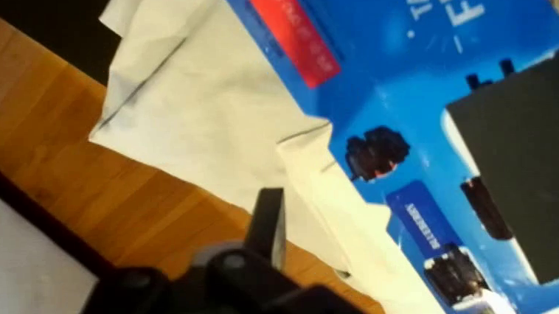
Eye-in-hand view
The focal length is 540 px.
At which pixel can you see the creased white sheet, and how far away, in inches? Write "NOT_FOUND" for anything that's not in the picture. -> 187,85, 10.3 inches
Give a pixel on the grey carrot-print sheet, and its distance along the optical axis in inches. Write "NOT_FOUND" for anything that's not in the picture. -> NOT_FOUND
